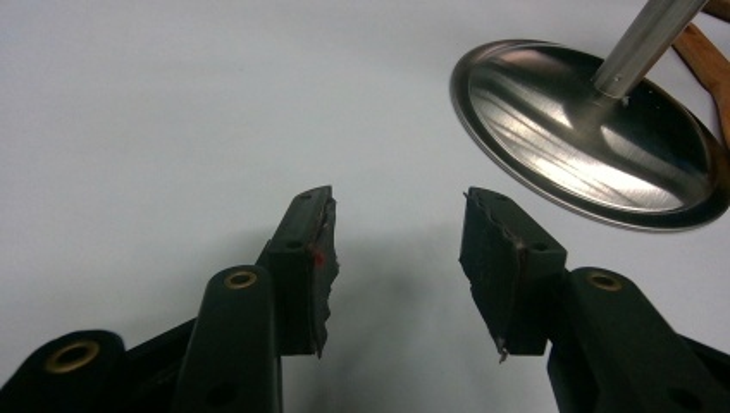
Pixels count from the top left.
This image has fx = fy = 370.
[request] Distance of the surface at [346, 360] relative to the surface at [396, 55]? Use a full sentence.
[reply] A straight line from the surface at [396, 55] to the surface at [346, 360] would be 16.6 cm long.
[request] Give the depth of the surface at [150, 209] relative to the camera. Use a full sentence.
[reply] The camera is separated from the surface at [150, 209] by 12.6 cm.
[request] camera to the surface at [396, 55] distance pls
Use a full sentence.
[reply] From the viewpoint of this photo, the surface at [396, 55] is 20.9 cm away.
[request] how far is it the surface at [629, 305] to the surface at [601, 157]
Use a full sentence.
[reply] The vector from the surface at [629, 305] to the surface at [601, 157] has a length of 13.5 cm.
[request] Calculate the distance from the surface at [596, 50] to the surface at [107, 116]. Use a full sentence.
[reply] The surface at [107, 116] lies at a distance from the surface at [596, 50] of about 28.8 cm.
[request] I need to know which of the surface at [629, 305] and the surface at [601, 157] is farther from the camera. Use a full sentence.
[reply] In this photo, of the surface at [629, 305] and the surface at [601, 157], the more distant one is the surface at [601, 157].
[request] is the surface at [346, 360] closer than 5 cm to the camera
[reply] No.
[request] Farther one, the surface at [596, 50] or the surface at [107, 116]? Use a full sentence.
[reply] From the camera's viewpoint, the farther of the surface at [596, 50] and the surface at [107, 116] is the surface at [596, 50].
